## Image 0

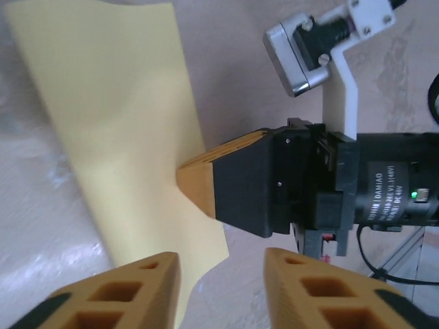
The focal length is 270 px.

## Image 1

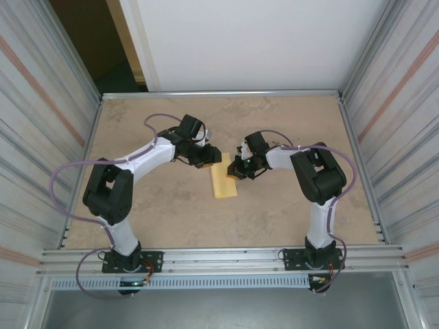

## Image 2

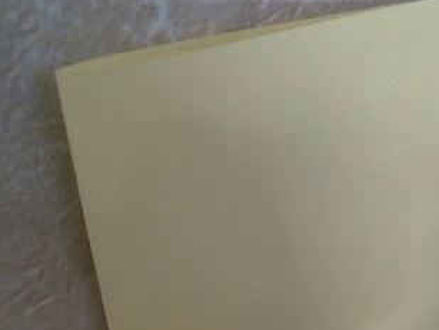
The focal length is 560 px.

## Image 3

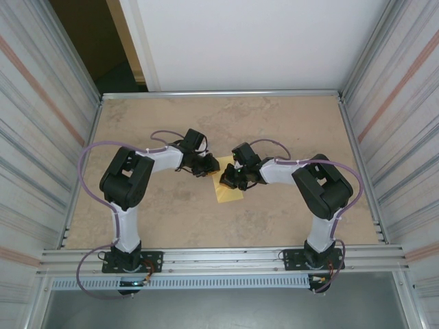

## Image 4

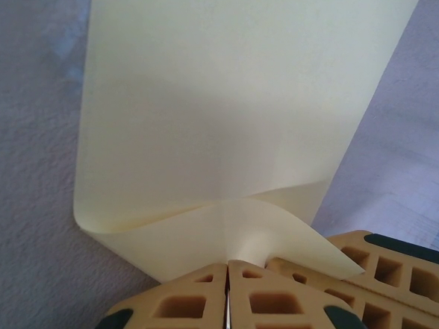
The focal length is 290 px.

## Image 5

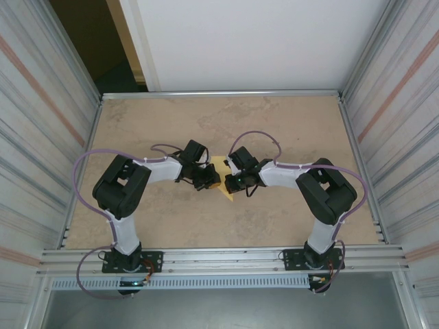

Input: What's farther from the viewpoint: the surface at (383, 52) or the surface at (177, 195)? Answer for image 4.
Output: The surface at (383, 52)
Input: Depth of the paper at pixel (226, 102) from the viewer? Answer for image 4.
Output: ~7.1 cm
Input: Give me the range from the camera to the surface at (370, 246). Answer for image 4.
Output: ~11.0 cm
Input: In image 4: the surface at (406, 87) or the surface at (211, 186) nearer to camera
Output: The surface at (211, 186)
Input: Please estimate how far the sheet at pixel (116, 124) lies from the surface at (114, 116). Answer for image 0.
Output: ~0.4 cm
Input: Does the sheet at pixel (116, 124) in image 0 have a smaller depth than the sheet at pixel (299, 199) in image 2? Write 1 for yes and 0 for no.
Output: 0
